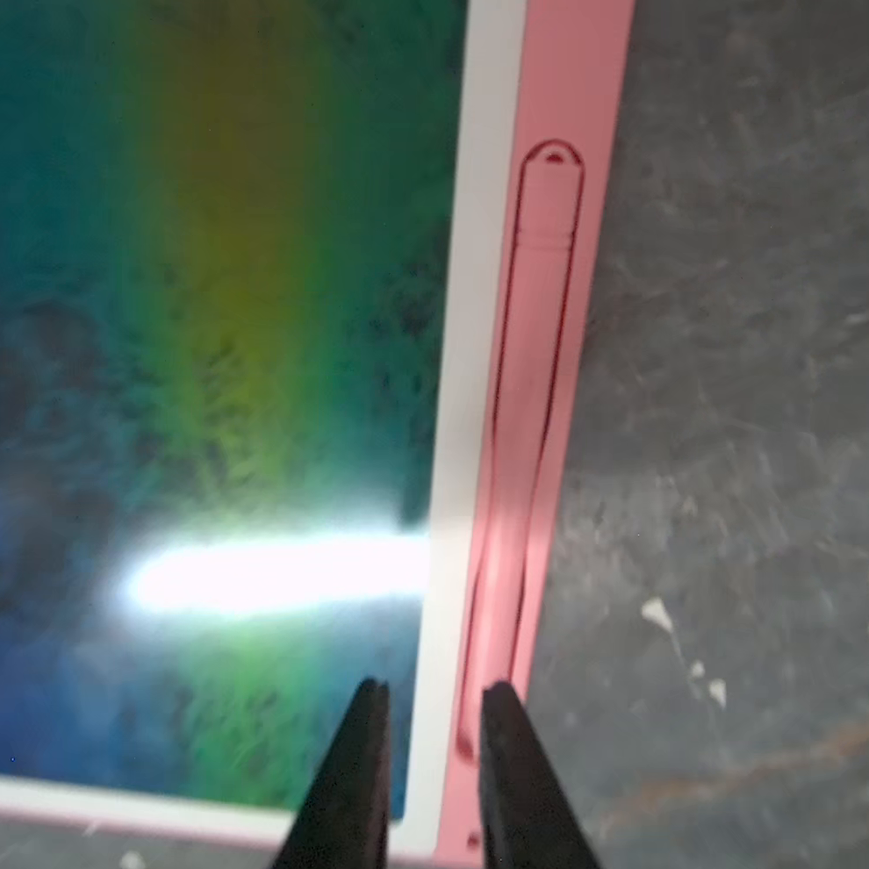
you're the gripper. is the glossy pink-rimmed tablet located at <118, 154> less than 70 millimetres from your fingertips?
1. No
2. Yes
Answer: 1
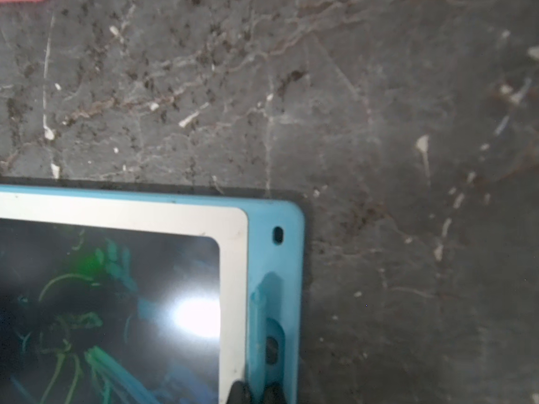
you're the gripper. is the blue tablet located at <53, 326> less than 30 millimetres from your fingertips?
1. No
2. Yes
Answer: 1
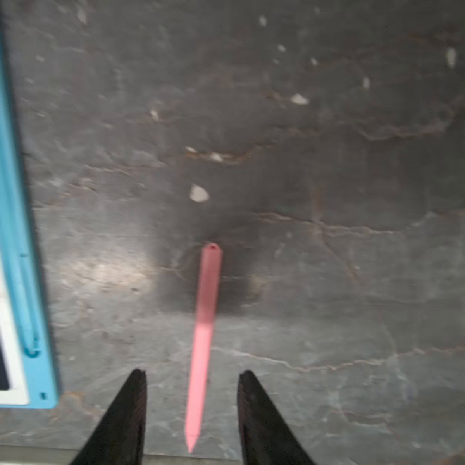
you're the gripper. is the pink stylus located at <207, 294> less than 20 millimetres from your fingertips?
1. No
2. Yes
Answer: 1
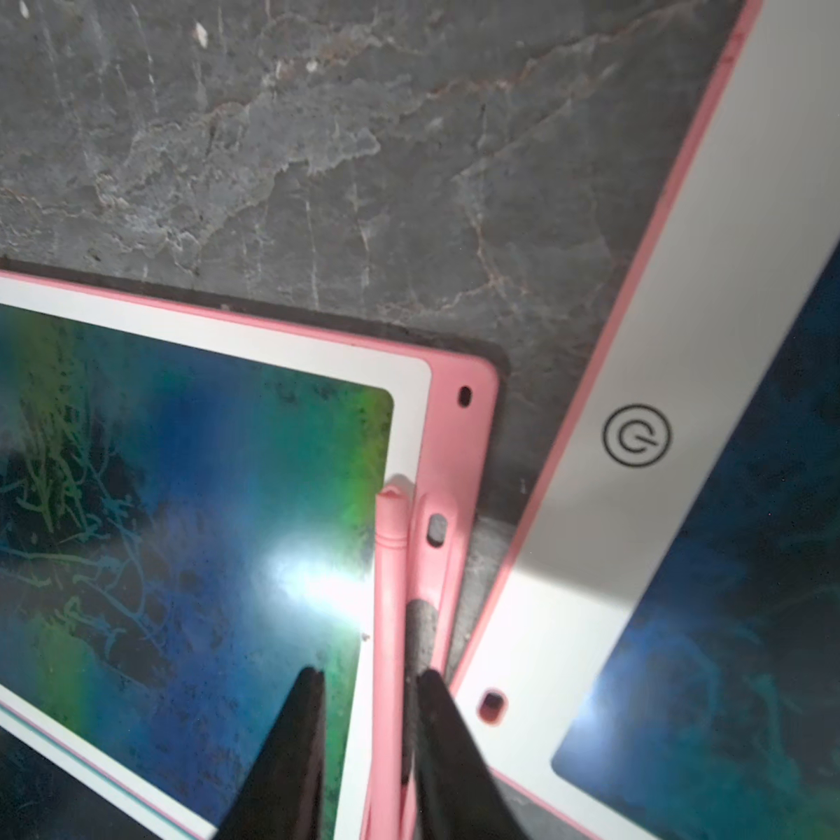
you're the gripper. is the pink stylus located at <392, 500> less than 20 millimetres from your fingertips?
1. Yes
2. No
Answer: 2
